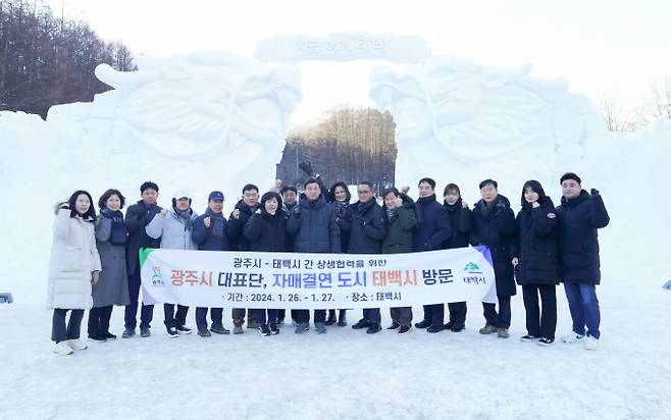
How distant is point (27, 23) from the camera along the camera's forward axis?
70.8ft

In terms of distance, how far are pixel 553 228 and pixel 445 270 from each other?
1.05m

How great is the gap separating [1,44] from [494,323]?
24.5 metres

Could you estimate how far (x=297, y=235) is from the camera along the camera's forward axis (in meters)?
4.57

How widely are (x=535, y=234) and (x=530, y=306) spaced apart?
673 millimetres

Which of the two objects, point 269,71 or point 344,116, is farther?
point 344,116

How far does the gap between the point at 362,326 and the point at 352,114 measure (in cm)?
3642

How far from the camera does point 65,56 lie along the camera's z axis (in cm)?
2417

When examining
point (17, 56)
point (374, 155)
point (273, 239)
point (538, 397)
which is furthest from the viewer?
point (374, 155)

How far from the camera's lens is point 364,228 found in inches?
179

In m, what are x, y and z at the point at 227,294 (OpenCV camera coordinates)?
(-1.05, 0.82, 4.40)

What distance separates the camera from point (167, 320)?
4371 mm

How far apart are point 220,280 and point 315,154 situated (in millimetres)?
35496

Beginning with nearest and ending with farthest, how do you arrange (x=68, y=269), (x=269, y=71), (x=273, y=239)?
(x=68, y=269) < (x=273, y=239) < (x=269, y=71)

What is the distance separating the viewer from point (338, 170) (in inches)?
1436

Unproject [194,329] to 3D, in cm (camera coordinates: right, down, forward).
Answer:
(-145, 123, 463)

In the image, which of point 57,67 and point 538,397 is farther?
point 57,67

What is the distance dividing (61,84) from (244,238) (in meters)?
22.3

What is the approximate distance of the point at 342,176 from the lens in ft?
118

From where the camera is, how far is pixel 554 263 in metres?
4.02

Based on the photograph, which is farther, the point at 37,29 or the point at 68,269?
the point at 37,29

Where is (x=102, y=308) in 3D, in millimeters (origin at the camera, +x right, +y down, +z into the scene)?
(-2191, 925, 4250)

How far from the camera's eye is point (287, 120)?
1298 centimetres
